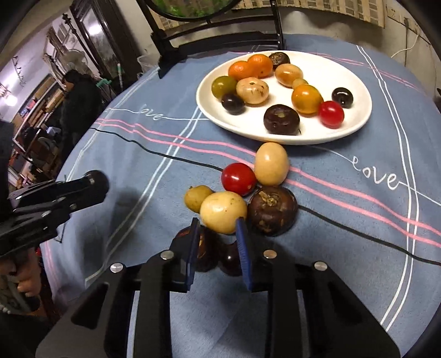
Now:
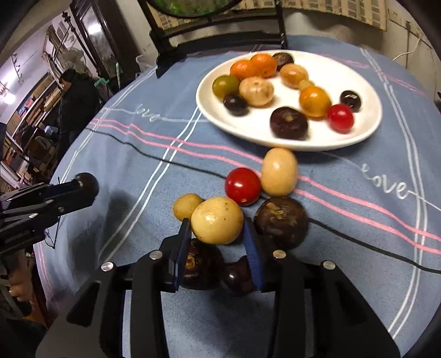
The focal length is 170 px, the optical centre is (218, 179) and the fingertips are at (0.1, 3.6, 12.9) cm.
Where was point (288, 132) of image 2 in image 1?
[280, 128]
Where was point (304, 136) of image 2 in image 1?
[296, 131]
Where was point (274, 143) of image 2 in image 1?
[266, 138]
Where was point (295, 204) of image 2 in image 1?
[285, 192]
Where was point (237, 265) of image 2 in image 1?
[233, 246]
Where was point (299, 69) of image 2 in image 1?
[293, 68]
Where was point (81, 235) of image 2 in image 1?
[89, 228]
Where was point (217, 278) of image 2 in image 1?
[215, 258]
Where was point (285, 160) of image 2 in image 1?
[275, 153]
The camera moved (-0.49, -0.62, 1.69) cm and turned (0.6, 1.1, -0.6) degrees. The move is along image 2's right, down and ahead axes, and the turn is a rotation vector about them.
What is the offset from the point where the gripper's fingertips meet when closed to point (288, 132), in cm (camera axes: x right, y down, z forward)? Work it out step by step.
Match in image 1: (280, 128)
Lens distortion: too large to triangulate
Depth by eye: about 14.3 cm
Right of the camera: about 6.5 cm
Down from the camera: about -4.4 cm
From the fingertips = (right, down, depth) - fingertips = (6.5, -4.4, 14.3) - (0.1, 3.6, 12.9) = (6.4, -8.0, 1.4) cm
Between the fingers? no
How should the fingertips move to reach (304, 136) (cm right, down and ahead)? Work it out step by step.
Match in image 1: (296, 131)
Lens distortion: too large to triangulate
Depth by eye: about 14.4 cm
Right of the camera: about 8.3 cm
Down from the camera: about -4.2 cm
From the fingertips = (right, down, depth) - fingertips = (8.3, -4.2, 14.4) - (0.1, 3.6, 12.9) = (8.2, -7.8, 1.5) cm
Between the fingers? no
